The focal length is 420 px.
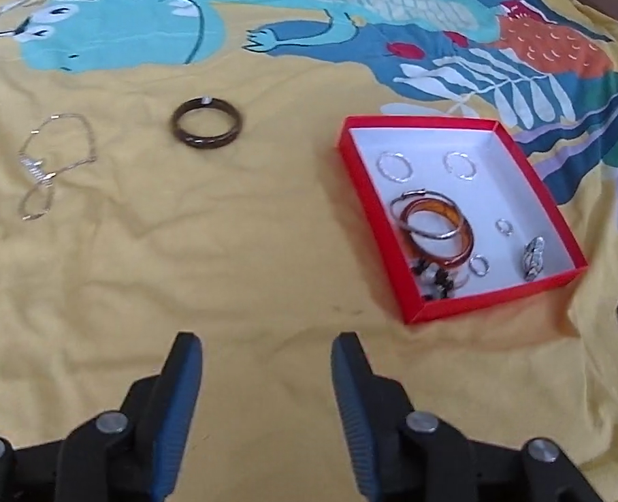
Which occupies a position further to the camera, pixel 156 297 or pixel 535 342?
pixel 535 342

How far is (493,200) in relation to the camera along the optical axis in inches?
16.56

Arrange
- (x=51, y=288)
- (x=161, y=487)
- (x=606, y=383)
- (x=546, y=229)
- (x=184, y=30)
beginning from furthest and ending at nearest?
(x=184, y=30)
(x=546, y=229)
(x=606, y=383)
(x=51, y=288)
(x=161, y=487)

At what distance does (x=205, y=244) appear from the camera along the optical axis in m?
0.329

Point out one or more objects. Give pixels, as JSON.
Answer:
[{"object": "fine silver chain", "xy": [47, 167]}, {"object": "dark brown bangle", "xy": [206, 122]}]

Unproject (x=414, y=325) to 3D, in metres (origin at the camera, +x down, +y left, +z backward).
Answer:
(0.057, -0.082, -0.314)

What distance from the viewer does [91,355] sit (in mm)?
252

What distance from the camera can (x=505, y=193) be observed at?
1.407 feet

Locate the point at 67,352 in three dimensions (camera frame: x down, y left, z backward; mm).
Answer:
(72, 165, -249)

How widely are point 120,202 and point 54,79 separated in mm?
249

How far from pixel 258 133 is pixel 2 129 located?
0.297m

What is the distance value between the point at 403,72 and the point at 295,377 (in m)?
0.438

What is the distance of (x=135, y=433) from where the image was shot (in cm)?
7.1

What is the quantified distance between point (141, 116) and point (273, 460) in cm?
35.9

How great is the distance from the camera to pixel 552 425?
0.900 ft

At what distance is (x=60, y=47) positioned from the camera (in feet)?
1.547

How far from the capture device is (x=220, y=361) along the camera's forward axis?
272 mm

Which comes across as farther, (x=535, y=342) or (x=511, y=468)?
(x=535, y=342)
